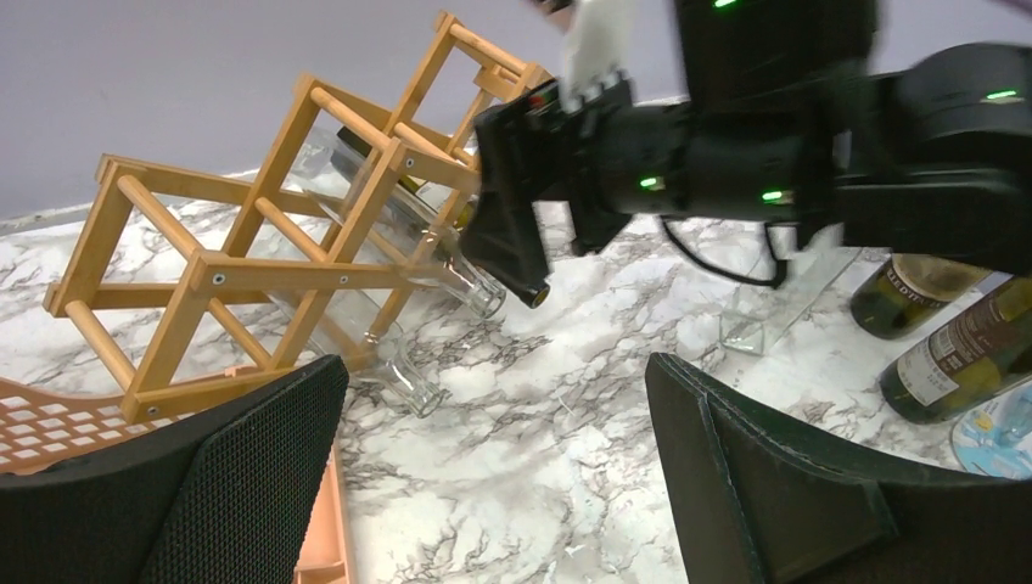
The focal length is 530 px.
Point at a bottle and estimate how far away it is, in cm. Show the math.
Position in the image: (969, 361)
Endpoints: (947, 322), (995, 394)
Size in the image = √((995 − 947)² + (394 − 322)²) = 87 px
True size ≈ 7.4 cm
Depth = focal length × true size / size in the image = 530 × 7.4 / 87 = 45.1 cm
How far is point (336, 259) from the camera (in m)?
0.399
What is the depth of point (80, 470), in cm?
7.1
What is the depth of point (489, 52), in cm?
47.3
